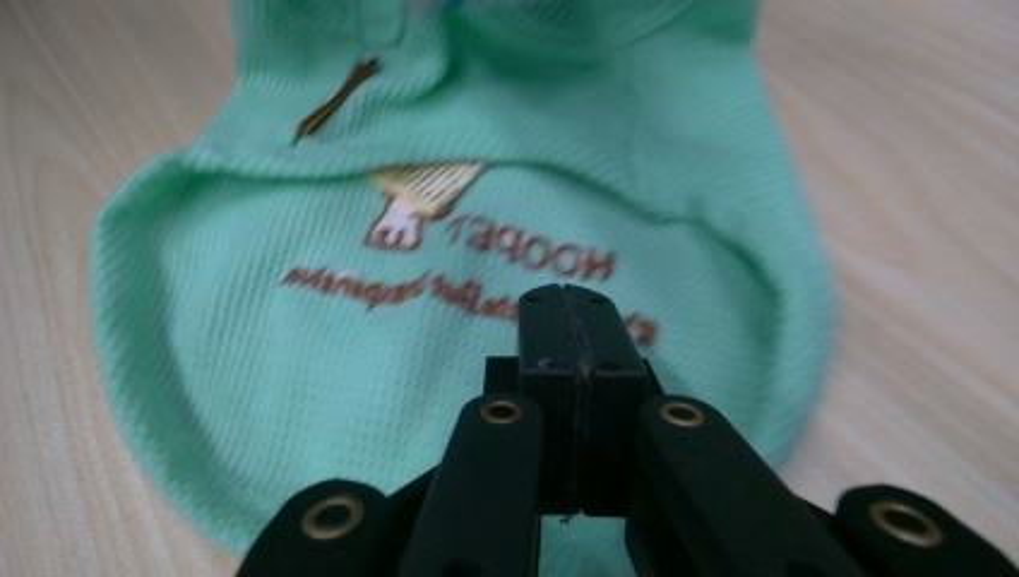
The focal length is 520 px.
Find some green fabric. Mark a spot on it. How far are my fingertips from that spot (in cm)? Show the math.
Where the fingertips would meet: at (550, 318), depth ≈ 11.2 cm
Green fabric: at (294, 342), depth ≈ 13.1 cm
Ahead = object depth - fingertip depth = 13.1 - 11.2 = 1.9 cm
Right of the fingertips ≈ -6.3 cm
Down from the fingertips ≈ 0.7 cm
Distance = √(ahead² + right² + down²) = √(1.9² + (-6.3)² + 0.7²) = 6.6 cm
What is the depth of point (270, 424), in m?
0.123
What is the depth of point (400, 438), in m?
0.100
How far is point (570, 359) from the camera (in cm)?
7.6
